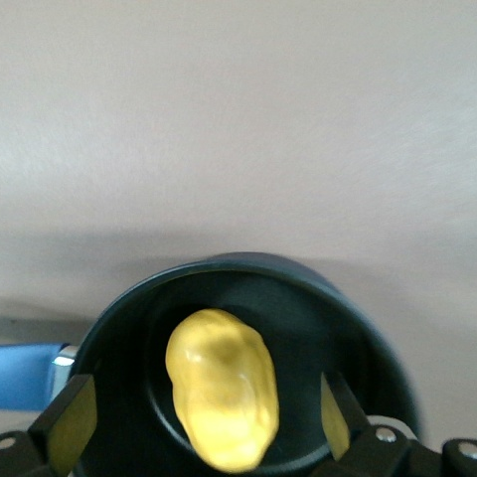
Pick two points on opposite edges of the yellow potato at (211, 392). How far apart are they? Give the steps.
Physical span ≈ 6.2 cm
Opposite edges: (173, 401), (276, 379)
Span in pixels = √((276 − 173)² + (401 − 379)²) = 105 px
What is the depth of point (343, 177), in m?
0.25
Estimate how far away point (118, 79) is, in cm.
26.2
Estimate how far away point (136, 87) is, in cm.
26.0
